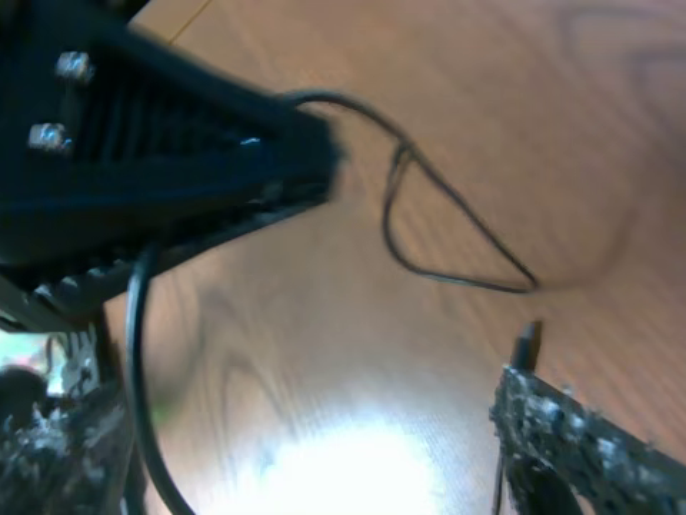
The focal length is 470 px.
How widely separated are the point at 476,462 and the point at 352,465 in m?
0.10

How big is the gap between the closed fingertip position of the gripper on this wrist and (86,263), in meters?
0.06

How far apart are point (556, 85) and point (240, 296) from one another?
0.38 m

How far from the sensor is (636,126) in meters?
0.39

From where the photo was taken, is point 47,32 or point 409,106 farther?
point 409,106

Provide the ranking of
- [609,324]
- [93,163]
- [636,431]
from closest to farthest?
[93,163] < [636,431] < [609,324]

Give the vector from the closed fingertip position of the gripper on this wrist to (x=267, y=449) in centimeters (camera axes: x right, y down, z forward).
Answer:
(-6.4, 14.9, 34.4)

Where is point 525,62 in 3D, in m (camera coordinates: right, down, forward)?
(0.170, -0.184, 0.451)

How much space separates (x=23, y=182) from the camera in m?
0.08

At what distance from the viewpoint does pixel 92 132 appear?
0.316 feet

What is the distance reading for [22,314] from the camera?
4.32 inches

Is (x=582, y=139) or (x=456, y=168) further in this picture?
(x=456, y=168)

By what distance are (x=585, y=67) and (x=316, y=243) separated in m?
0.29

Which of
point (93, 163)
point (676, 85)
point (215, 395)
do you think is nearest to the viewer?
point (93, 163)

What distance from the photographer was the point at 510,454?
90 millimetres

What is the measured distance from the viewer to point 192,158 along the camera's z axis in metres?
0.10

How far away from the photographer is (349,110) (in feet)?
1.76

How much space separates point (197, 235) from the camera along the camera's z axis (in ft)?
0.36

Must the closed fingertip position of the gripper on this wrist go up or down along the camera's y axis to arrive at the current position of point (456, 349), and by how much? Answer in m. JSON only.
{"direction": "down", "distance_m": 0.041}

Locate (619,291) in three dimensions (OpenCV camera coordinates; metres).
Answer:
(0.198, 0.024, 0.352)

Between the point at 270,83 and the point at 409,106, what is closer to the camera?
the point at 409,106

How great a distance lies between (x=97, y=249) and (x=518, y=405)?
0.09 m

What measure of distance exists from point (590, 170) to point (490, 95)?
0.12 m

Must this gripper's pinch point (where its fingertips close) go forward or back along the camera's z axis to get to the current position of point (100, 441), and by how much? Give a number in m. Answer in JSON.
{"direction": "back", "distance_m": 0.018}

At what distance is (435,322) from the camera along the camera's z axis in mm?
406

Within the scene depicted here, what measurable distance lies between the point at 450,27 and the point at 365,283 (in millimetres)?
293

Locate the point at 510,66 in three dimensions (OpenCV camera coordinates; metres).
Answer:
(0.159, -0.182, 0.456)
